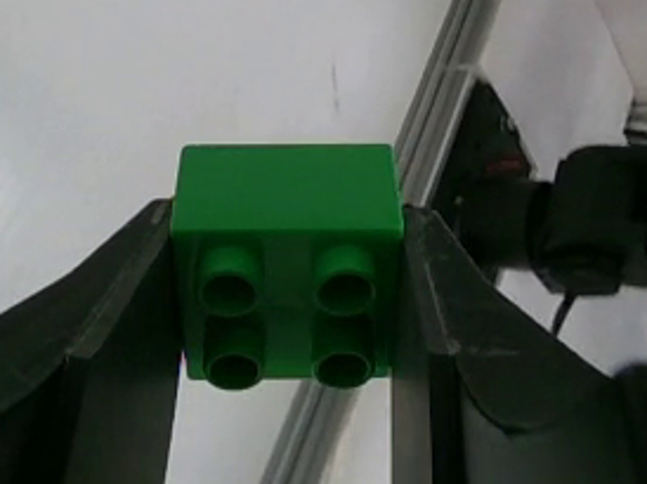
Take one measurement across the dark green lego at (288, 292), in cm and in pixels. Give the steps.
Real size ≈ 3.4 cm
Edges: (286, 148), (290, 377)
Size in the image = sqrt((290 - 286)^2 + (377 - 148)^2) = 229 px
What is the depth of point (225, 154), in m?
0.138
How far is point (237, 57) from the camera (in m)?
0.480
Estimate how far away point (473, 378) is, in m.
0.080
